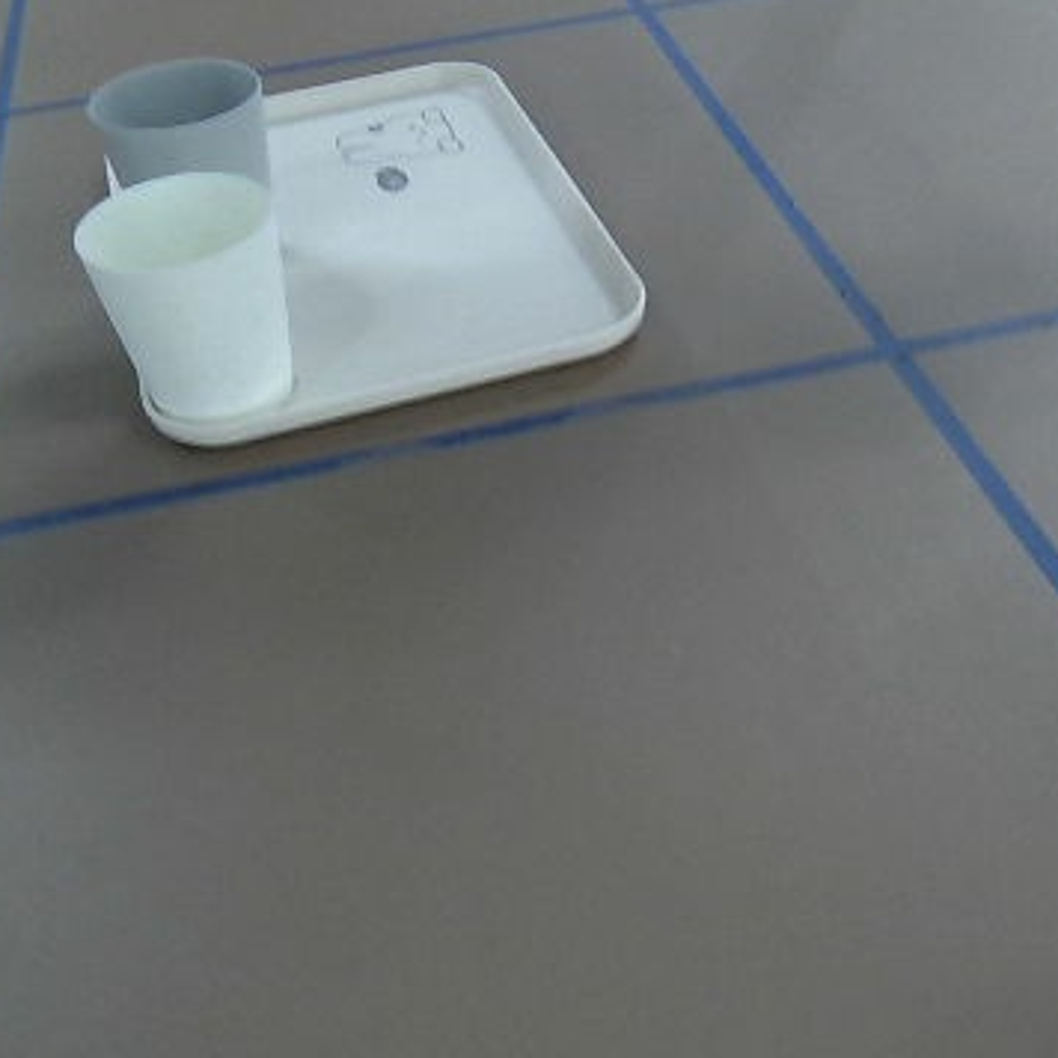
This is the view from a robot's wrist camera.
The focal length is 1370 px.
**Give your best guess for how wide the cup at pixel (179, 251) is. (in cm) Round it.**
I'd put it at 7 cm.

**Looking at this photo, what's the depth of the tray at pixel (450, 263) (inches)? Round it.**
26 in or so.

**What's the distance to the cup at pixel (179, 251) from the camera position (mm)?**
Somewhere near 560 mm.

